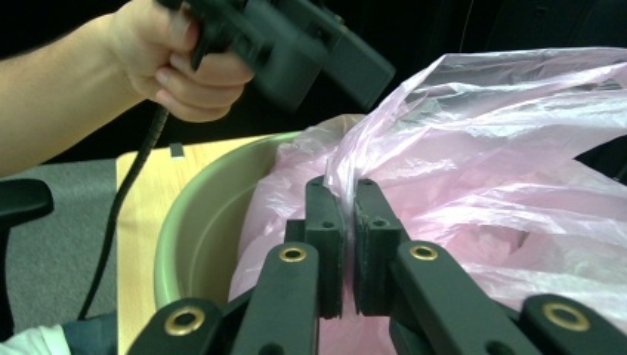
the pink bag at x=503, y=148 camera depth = 5.8 in.
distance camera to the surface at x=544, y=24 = 50.5 in.
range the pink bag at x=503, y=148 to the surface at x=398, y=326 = 4.5 in.
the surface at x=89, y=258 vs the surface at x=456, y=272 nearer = The surface at x=456, y=272.
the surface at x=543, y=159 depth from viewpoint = 6.1 in.
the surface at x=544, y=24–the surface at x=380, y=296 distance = 65.0 in.
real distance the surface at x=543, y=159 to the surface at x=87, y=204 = 63.0 in.
